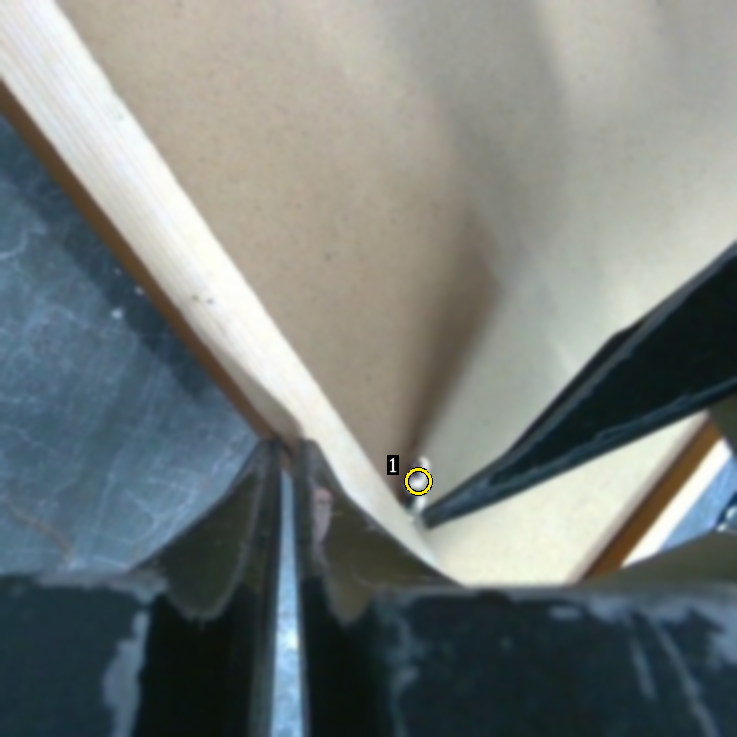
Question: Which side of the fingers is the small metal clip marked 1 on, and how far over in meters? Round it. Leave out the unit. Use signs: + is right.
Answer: +0.04

